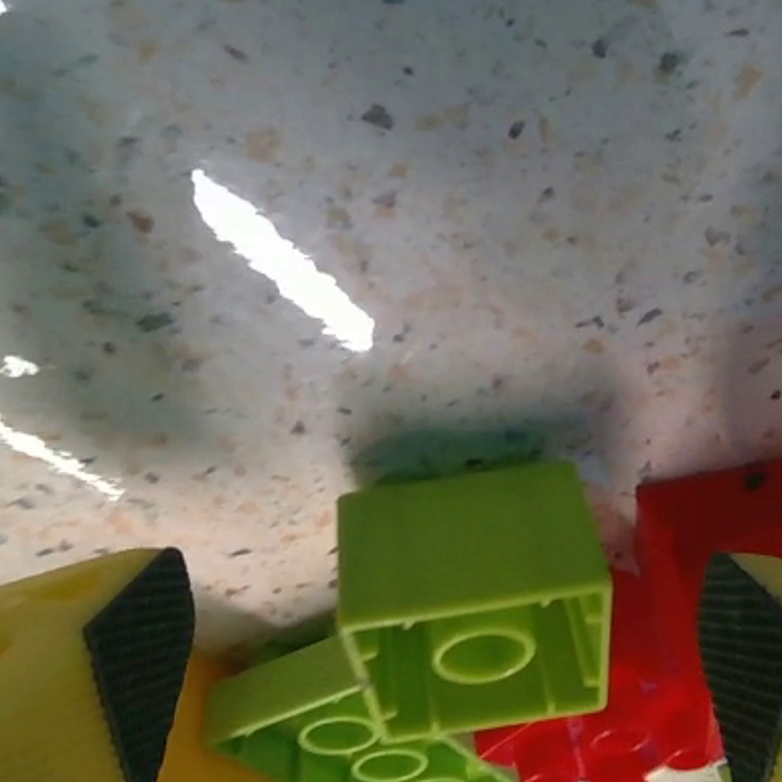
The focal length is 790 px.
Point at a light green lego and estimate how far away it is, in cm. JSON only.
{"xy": [477, 590], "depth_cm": 9.0}
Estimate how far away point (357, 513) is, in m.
0.101
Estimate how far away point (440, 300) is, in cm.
9.1
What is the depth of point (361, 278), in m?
0.088
